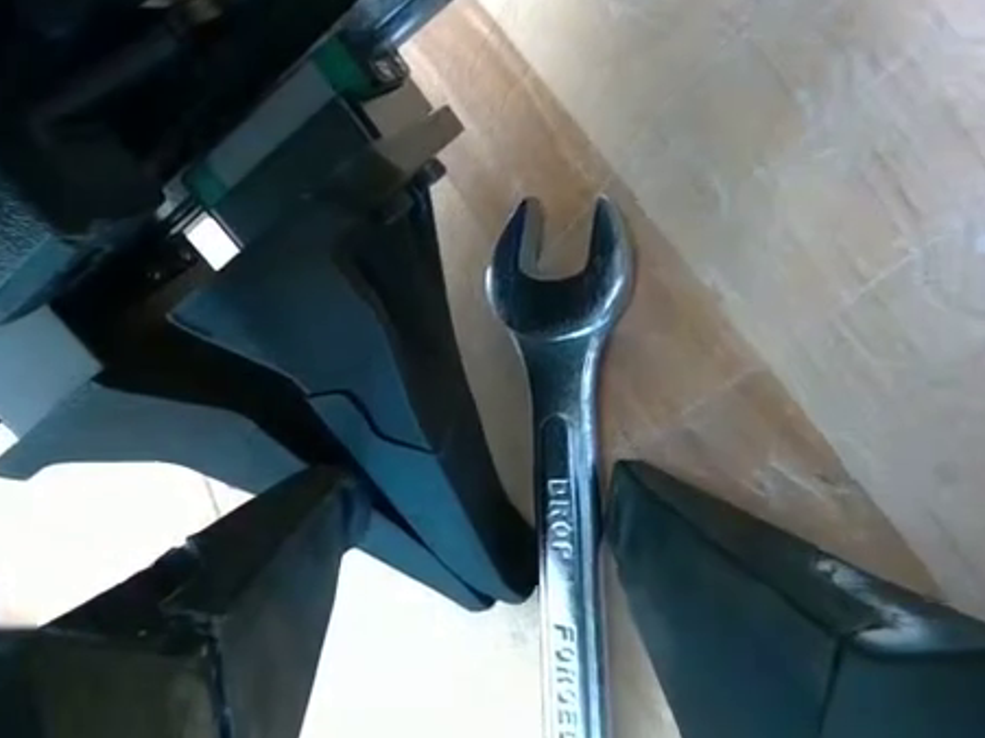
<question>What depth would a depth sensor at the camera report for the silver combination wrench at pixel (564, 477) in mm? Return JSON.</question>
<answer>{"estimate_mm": 110}</answer>
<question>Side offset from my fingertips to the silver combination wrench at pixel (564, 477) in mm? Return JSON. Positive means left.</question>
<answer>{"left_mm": -14}</answer>
